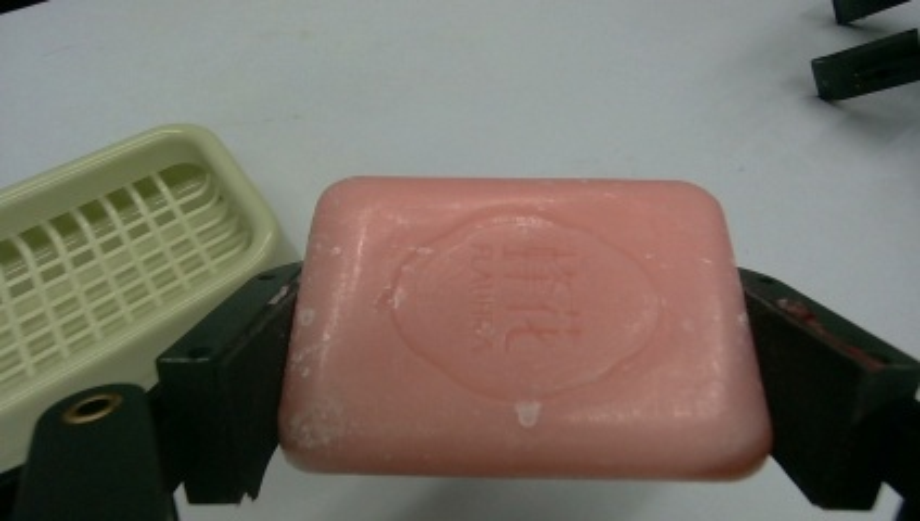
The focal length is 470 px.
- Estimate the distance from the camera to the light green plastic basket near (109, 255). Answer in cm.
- 16.8 cm
